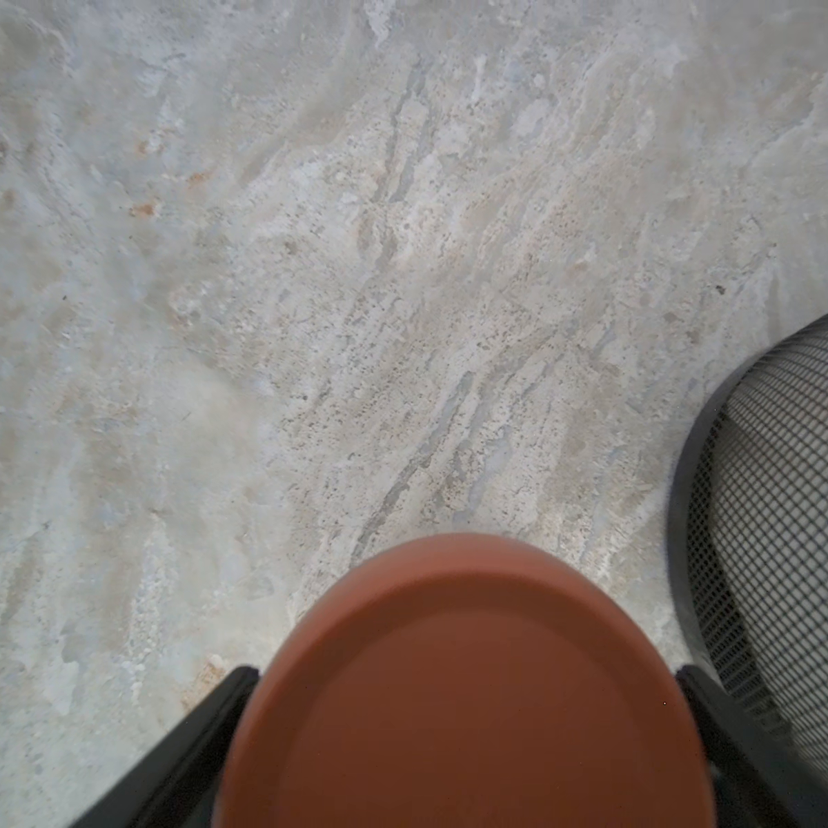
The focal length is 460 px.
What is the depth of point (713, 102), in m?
0.226
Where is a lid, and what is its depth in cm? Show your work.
Position in the image: (464, 682)
Edges: (261, 680), (675, 680)
Size in the image = 675 - 261 = 414 px
Real size ≈ 6.7 cm
Depth = focal length × real size / size in the image = 460 × 6.7 / 414 = 7.4 cm
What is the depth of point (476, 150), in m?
0.215
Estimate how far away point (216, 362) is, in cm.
19.3
